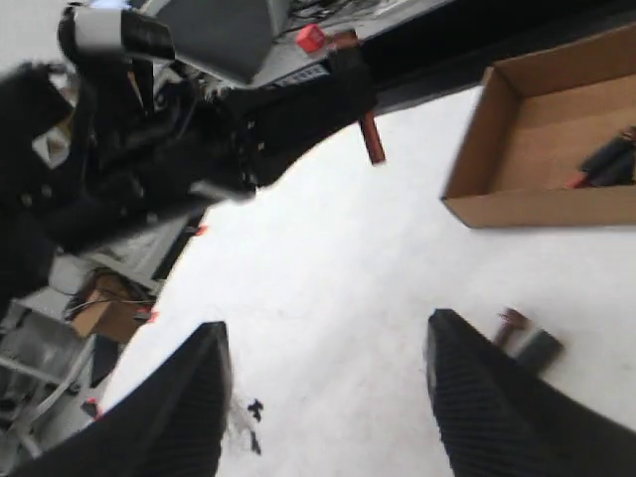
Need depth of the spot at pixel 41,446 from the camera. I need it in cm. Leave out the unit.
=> 242.3
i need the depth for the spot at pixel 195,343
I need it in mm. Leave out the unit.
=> 101
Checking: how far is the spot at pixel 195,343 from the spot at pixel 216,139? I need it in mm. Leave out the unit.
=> 210
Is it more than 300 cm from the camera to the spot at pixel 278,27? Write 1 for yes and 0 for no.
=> 0
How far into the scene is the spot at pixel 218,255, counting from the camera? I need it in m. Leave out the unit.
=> 0.729
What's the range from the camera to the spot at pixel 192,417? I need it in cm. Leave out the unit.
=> 8.5
